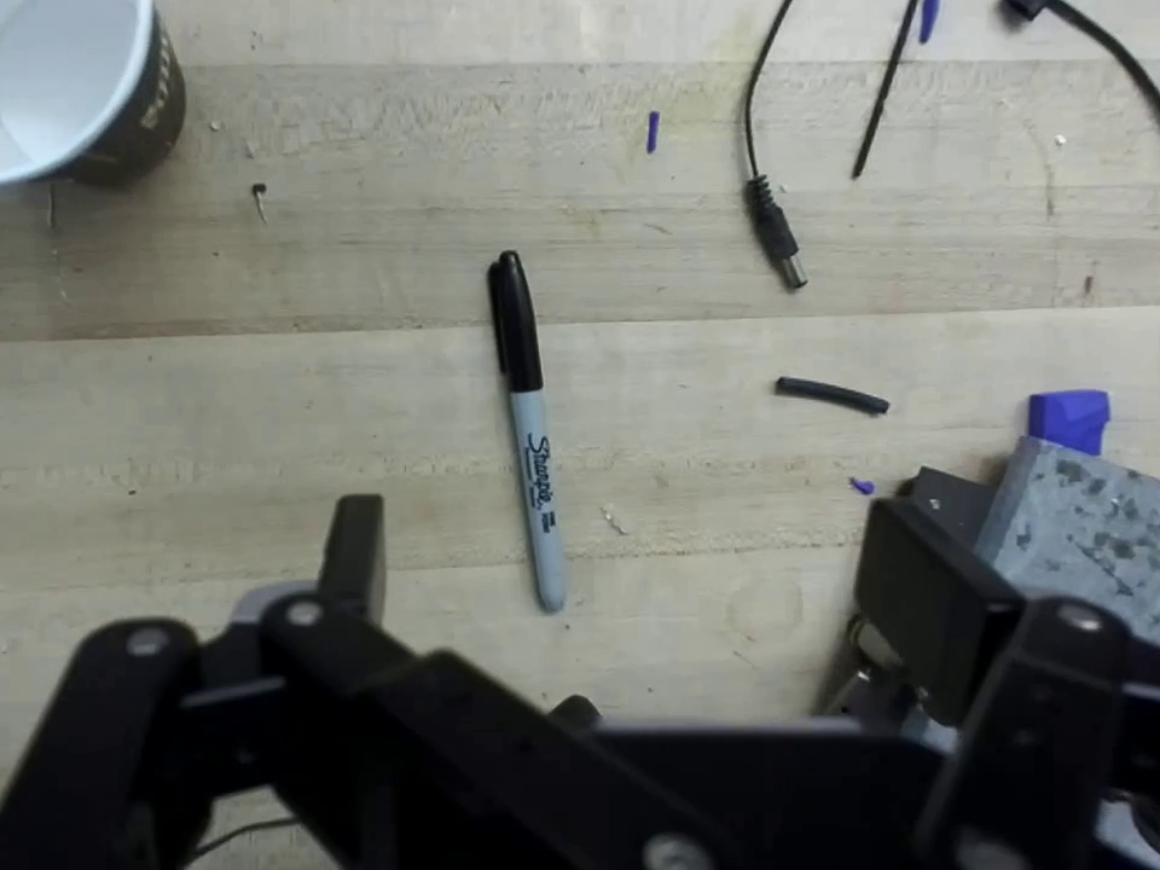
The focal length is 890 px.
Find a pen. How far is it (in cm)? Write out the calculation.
Position in the image: (532, 459)
Endpoints: (504, 252), (555, 613)
Span in pixels = sqrt((555 - 504)^2 + (613 - 252)^2) = 365 px
True span: about 13.8 cm
Distance = focal length * true span / span in pixels = 890 * 13.8 / 365 = 33.6 cm
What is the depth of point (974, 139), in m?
0.335
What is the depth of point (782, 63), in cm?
32.4
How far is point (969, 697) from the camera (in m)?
0.129
